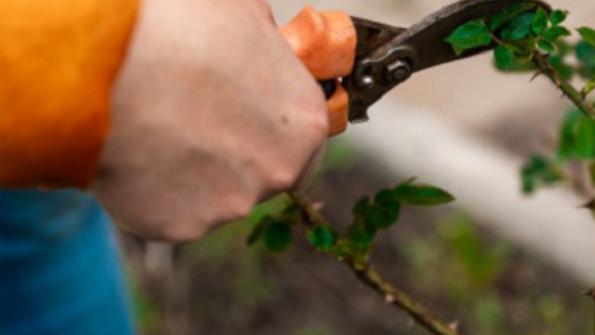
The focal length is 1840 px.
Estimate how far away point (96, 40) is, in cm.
57.8
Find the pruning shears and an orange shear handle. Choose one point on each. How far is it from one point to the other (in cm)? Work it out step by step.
Pruning shears: pixel (383, 51), depth ≈ 70.2 cm
Orange shear handle: pixel (325, 53), depth ≈ 66.7 cm
Offset in the image plane ≈ 2.0 cm
Depth offset = 70.2 - 66.7 = 3.5 cm
Straight-line distance = √(offset in the image plane² + depth offset²) = √(2.0² + 3.5²) = 4.0 cm
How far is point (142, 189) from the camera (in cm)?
60.3
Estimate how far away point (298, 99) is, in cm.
62.6
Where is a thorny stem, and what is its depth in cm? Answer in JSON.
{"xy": [537, 56], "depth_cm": 70.0}
